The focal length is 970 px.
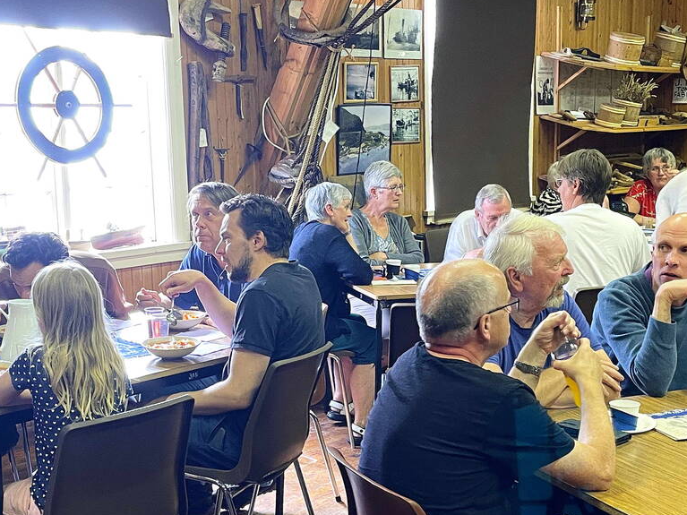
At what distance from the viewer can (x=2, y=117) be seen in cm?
497

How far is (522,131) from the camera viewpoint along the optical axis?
8194 mm

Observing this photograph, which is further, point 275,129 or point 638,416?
point 275,129

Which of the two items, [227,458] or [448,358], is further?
[227,458]

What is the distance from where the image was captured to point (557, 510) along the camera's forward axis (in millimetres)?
2500

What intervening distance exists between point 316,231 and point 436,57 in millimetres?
3157

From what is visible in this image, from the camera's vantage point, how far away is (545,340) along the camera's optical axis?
8.48ft

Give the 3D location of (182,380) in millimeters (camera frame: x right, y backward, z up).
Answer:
(-581, -3464, -442)

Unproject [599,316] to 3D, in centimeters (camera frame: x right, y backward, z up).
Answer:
(82, -321, -19)

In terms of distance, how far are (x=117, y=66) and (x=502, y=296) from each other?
3.94m

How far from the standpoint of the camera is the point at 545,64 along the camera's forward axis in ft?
27.5

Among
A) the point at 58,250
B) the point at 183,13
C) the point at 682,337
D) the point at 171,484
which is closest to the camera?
the point at 171,484

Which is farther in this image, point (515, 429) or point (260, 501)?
point (260, 501)

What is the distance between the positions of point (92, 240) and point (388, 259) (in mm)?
1673

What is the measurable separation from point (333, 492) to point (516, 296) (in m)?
1.58

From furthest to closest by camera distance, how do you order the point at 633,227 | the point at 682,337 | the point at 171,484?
the point at 633,227 → the point at 682,337 → the point at 171,484

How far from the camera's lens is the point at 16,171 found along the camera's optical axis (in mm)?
5088

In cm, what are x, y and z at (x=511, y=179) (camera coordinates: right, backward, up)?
(136, -812, 63)

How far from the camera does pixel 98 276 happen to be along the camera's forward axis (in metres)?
4.21

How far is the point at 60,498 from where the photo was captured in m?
2.31

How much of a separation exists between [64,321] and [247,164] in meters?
3.66

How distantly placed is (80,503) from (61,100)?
3.29 m

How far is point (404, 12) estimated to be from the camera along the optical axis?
23.2 feet
